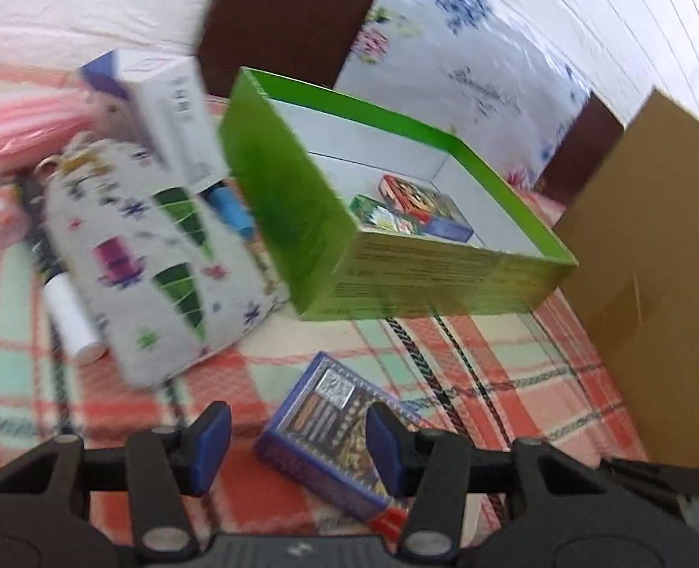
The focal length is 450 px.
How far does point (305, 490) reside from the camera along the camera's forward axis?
17.4cm

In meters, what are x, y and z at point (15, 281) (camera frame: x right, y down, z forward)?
(-0.157, -0.003, 0.168)

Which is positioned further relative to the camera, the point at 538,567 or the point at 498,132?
the point at 498,132

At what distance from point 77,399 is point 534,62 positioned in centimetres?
71.4

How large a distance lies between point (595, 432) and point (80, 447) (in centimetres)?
37.1

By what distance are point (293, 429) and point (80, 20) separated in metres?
0.45

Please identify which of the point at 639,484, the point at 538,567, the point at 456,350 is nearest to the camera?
the point at 538,567

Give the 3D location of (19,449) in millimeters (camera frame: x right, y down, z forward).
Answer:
(-120, 60, 122)

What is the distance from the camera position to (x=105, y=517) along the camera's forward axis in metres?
0.12

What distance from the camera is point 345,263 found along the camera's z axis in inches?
8.74

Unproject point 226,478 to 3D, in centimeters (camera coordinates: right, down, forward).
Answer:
(-4.8, 7.8, 16.2)

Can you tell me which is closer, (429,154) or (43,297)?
(43,297)

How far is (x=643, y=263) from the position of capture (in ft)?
1.32

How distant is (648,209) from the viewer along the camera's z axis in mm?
403

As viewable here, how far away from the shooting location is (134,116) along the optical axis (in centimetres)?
19.6

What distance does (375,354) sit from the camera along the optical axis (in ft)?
0.84

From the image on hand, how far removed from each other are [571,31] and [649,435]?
24.49 inches

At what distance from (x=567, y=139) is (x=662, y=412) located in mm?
572

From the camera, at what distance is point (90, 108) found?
0.24 metres

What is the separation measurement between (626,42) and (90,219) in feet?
3.05

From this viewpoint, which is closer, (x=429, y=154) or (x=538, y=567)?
(x=538, y=567)

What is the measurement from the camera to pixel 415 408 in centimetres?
23.9

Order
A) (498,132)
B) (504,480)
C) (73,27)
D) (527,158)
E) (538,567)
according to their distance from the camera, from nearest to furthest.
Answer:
(538,567) → (504,480) → (73,27) → (498,132) → (527,158)
